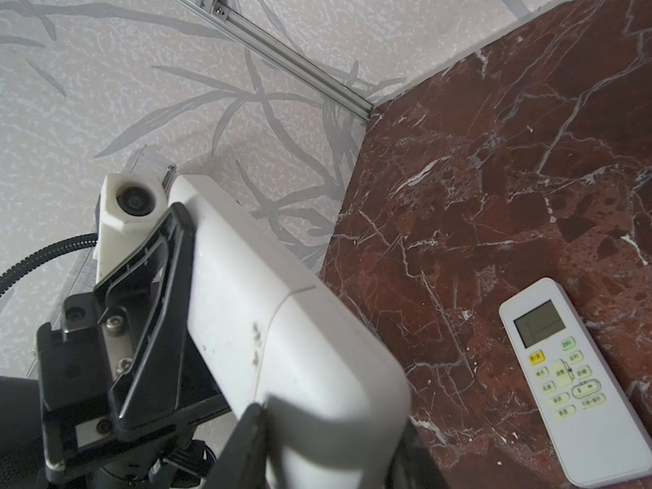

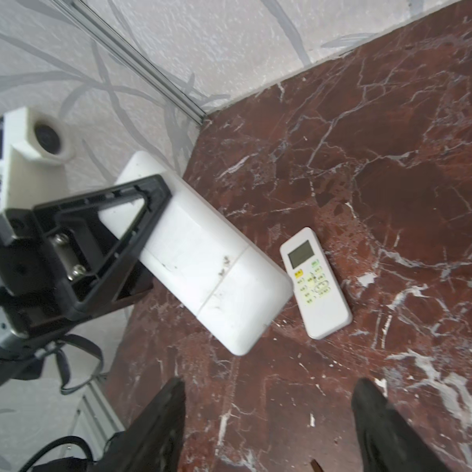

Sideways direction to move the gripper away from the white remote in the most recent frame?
left

